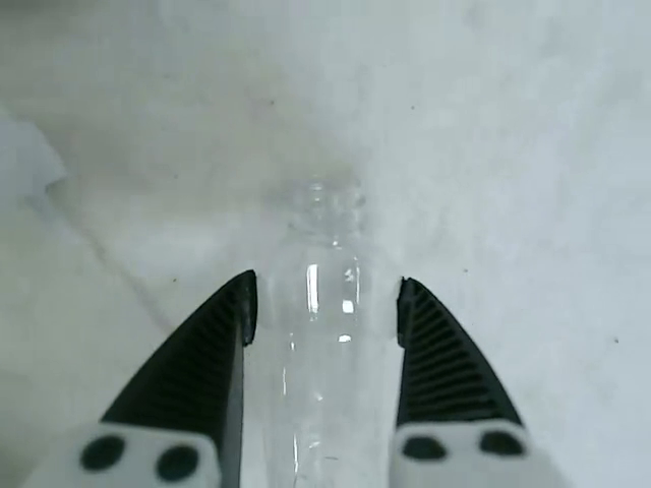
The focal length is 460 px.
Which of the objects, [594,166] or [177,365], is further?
[594,166]

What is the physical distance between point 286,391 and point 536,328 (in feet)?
0.31

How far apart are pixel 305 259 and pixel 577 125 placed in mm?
92

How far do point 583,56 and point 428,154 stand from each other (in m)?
0.05

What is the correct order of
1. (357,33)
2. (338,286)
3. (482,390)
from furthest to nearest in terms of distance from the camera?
(338,286) → (357,33) → (482,390)

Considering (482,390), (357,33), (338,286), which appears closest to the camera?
(482,390)

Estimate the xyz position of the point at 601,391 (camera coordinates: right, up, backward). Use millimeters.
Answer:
(100, -55, -172)

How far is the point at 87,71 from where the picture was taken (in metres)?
0.13

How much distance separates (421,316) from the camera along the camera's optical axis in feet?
0.39

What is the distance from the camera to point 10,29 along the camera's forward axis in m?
0.13

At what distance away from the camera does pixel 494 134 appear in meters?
0.14

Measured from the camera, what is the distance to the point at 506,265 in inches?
5.98

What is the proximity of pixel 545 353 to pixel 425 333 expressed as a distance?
76mm

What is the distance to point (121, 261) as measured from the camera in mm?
153

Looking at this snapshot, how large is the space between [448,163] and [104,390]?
0.491ft

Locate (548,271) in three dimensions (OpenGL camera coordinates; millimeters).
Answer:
(71, -9, -153)

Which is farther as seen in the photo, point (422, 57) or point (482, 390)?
point (422, 57)

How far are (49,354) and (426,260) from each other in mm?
140

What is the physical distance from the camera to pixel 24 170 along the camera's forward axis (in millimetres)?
142

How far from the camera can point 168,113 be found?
135mm

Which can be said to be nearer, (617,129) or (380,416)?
(617,129)

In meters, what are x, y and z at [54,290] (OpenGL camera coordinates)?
(-0.096, -0.016, -0.158)

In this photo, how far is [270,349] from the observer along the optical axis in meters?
0.17
